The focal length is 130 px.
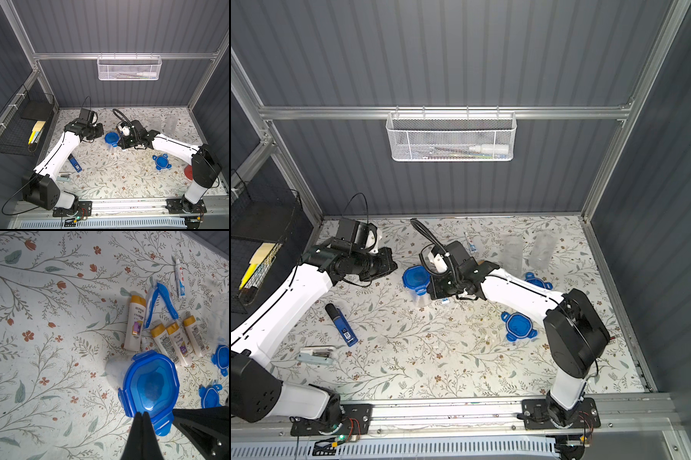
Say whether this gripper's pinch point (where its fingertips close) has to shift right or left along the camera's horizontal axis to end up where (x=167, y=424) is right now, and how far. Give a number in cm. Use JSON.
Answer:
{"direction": "right", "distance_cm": 4.8}

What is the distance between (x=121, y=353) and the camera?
0.981 feet

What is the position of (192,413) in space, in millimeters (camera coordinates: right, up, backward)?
(99, -82, -148)

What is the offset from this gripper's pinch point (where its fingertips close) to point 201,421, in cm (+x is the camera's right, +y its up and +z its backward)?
(8.5, -3.5, -4.4)

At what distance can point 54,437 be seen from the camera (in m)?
0.262

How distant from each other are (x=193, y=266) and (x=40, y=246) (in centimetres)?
40.7

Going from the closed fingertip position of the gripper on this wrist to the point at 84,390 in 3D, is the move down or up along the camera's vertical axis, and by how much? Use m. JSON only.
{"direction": "down", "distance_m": 0.035}

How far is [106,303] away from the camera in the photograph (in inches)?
11.53

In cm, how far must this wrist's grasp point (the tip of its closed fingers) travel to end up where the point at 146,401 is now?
5.5

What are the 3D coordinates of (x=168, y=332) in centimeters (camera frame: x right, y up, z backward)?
(14.3, 3.1, -31.6)

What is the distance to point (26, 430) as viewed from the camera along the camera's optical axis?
252 mm

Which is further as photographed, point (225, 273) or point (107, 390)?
point (225, 273)

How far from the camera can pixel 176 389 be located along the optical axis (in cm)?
15.1

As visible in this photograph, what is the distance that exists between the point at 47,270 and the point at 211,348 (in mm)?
494

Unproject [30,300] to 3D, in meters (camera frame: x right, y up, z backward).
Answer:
(-0.141, 0.074, -0.258)

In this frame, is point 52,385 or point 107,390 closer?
point 52,385

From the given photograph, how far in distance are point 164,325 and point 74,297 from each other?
8.97 inches

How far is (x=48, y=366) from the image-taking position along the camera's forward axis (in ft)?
0.859

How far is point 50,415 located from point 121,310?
0.786 feet

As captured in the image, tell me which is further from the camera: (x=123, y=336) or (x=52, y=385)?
(x=123, y=336)

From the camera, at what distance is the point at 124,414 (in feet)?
0.977

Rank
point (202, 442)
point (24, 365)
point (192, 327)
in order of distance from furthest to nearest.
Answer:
point (192, 327)
point (24, 365)
point (202, 442)

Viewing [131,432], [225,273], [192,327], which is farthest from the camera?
[225,273]

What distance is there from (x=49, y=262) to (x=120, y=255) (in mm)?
148

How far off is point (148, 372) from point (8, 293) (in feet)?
0.844

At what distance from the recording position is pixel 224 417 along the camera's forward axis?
0.130 m

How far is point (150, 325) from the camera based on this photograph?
1.060 feet
